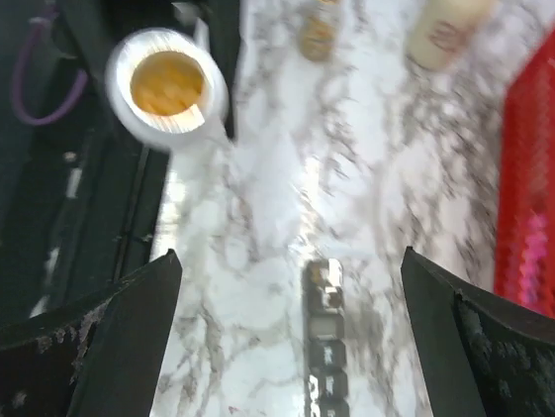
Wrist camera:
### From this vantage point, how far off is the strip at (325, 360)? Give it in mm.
397 mm, roughly.

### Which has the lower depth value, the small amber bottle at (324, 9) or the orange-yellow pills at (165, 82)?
The orange-yellow pills, by the look of it.

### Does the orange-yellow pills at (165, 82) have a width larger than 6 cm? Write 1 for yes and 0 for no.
0

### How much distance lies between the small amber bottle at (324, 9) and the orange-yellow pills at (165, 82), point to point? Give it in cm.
Estimated: 36.7 cm.

